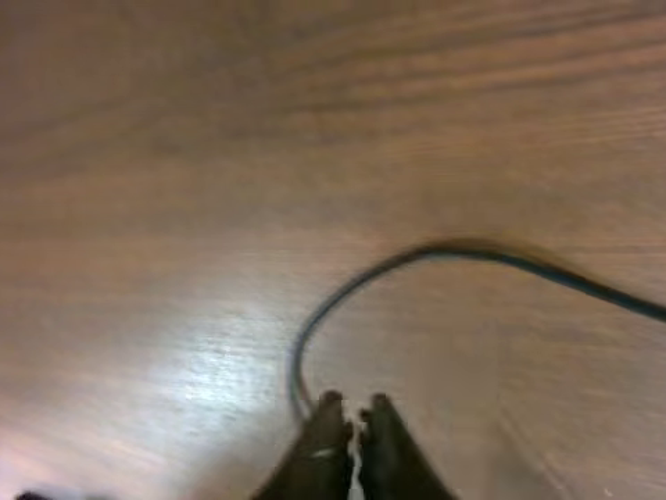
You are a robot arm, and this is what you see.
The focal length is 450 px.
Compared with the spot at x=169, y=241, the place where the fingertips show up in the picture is lower.
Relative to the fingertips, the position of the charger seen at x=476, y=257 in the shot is higher.
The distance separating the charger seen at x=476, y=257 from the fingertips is 5.2 in.
